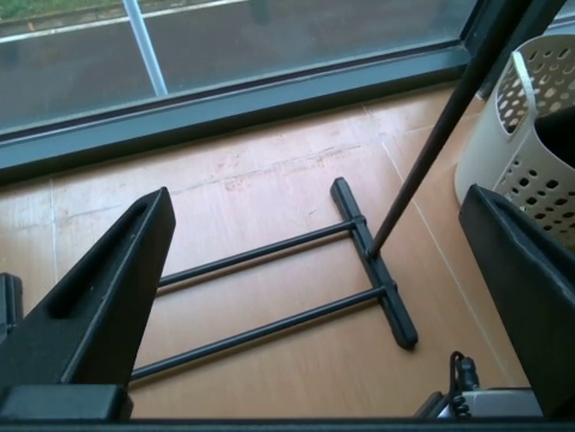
Which one is closer up, the surface at 243,319 or the surface at 394,207? Use a full sentence.
Answer: Looking at the surface at 243,319 and the surface at 394,207, what sits nearer the lens is the surface at 394,207.
Which one is closer up, the surface at 301,178 or the surface at 106,322? Use a full sentence.
Answer: Looking at the surface at 301,178 and the surface at 106,322, what sits nearer the lens is the surface at 106,322.
Which one is closer up, the surface at 461,342 or the surface at 473,36? Use a full sentence.
Answer: Looking at the surface at 461,342 and the surface at 473,36, what sits nearer the lens is the surface at 461,342.
